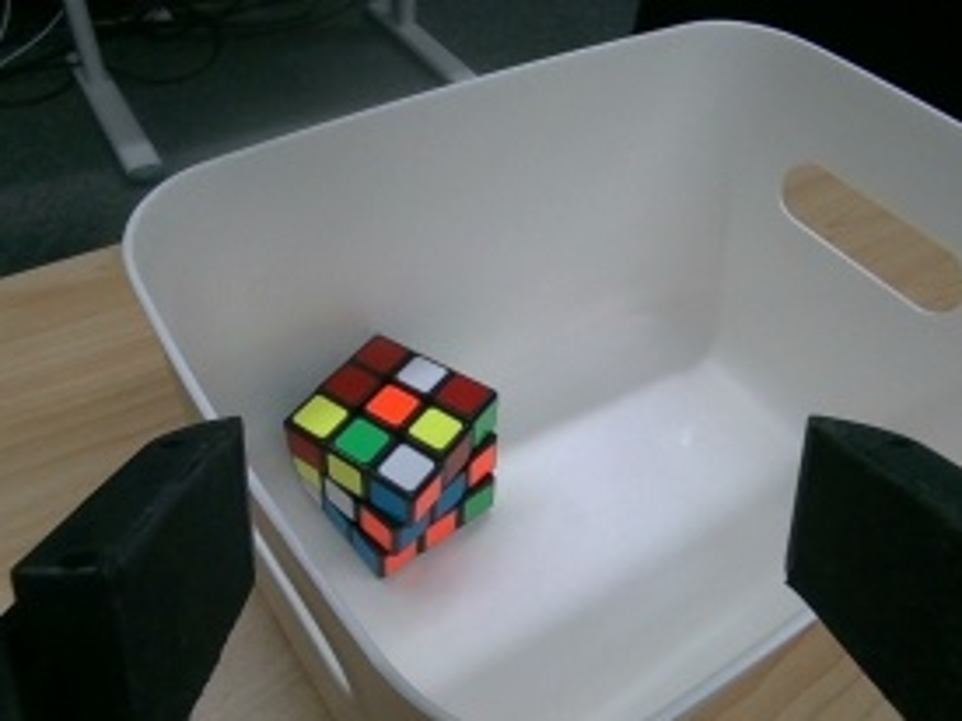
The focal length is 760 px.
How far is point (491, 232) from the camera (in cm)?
30.0
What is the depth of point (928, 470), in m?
0.082
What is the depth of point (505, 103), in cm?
26.2
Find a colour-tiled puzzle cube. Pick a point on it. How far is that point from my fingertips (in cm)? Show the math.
Where the fingertips would meet: pixel (513, 471), depth ≈ 11.4 cm
Colour-tiled puzzle cube: pixel (393, 442), depth ≈ 26.1 cm
Forward = object depth - fingertip depth = 26.1 - 11.4 = 14.7 cm
Right of the fingertips ≈ -2.8 cm
Down from the fingertips ≈ 0.0 cm
Straight-line distance = √(forward² + right² + down²) = √(14.7² + (-2.8)² + 0.0²) = 15.0 cm
